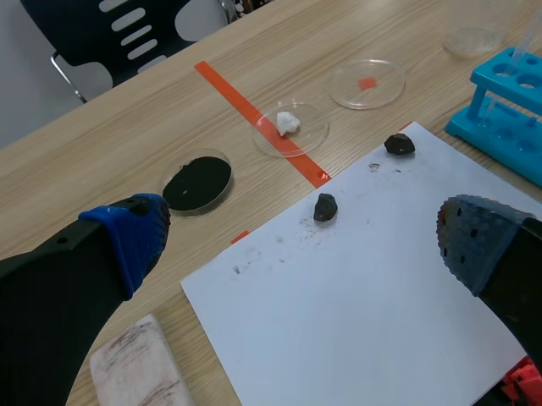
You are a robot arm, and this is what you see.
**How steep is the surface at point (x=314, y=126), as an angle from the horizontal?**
1°

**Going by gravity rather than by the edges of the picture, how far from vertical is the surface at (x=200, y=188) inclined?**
88°

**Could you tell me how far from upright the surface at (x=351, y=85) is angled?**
89°

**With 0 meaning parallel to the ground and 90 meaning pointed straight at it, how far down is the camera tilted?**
53°

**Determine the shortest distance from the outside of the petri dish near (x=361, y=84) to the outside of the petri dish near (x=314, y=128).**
2.2 centimetres

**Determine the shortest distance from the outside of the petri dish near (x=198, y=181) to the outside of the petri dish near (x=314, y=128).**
3.8 centimetres

